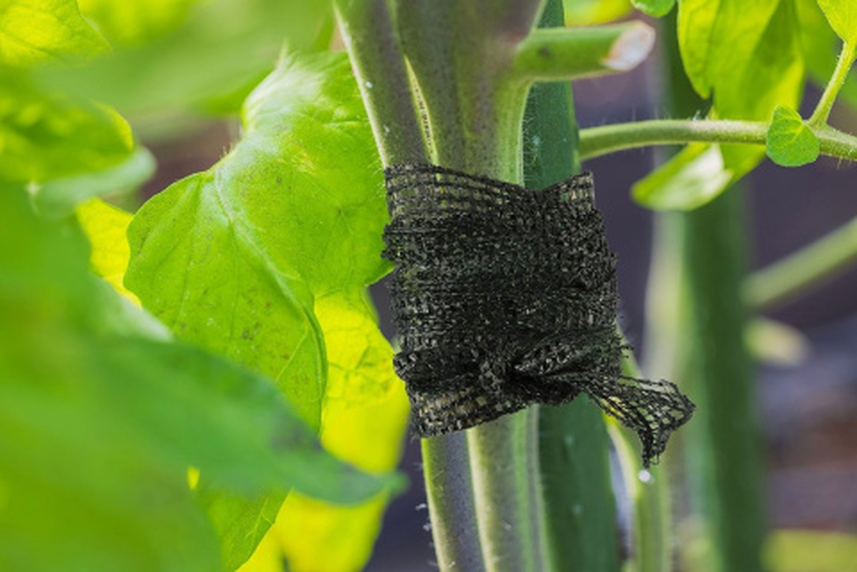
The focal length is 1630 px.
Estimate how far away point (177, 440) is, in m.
0.230
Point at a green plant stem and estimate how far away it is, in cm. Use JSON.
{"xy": [582, 50], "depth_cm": 28.6}
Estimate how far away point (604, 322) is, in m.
0.344
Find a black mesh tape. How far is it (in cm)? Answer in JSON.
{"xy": [509, 304], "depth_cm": 33.3}
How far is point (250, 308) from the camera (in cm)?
31.9
